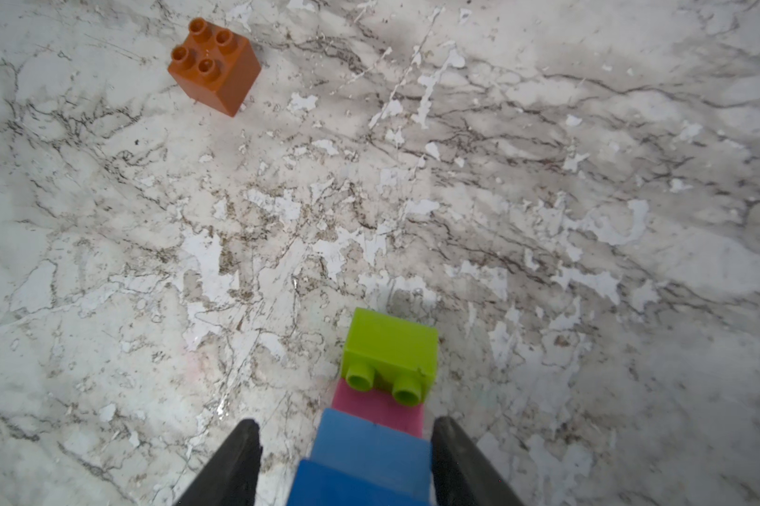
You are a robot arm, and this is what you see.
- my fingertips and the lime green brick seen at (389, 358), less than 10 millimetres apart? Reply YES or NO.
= NO
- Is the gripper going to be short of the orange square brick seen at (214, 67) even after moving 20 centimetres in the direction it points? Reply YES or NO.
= NO
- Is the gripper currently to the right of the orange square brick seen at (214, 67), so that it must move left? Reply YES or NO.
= YES
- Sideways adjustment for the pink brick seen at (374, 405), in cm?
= right 1.2
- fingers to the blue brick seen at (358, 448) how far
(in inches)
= 0.4
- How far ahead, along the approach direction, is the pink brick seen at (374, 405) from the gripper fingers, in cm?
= 1.4
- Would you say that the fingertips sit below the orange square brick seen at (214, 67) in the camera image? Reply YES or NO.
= YES
